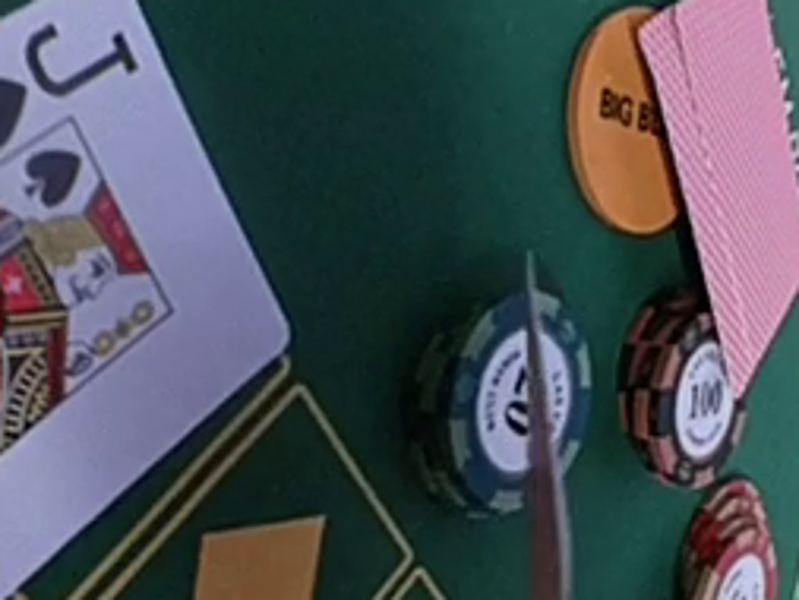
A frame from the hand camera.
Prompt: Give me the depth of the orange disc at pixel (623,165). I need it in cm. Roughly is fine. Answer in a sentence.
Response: The depth of the orange disc at pixel (623,165) is 22 centimetres.

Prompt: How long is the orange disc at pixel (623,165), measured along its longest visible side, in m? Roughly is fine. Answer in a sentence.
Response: The length of the orange disc at pixel (623,165) is about 0.04 metres.

